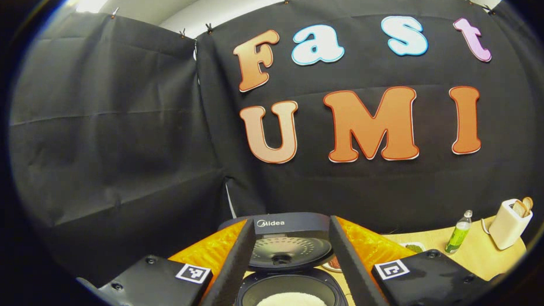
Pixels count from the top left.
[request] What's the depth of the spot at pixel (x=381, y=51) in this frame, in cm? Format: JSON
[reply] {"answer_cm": 52.8}
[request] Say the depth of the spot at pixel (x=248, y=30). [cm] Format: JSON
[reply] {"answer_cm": 84.8}
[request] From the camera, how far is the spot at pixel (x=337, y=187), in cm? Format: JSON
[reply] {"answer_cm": 72.9}
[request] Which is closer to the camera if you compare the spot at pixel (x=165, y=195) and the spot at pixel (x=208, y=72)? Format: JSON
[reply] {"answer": "spot at pixel (x=165, y=195)"}
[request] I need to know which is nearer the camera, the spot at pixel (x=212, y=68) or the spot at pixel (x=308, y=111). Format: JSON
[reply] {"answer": "spot at pixel (x=308, y=111)"}
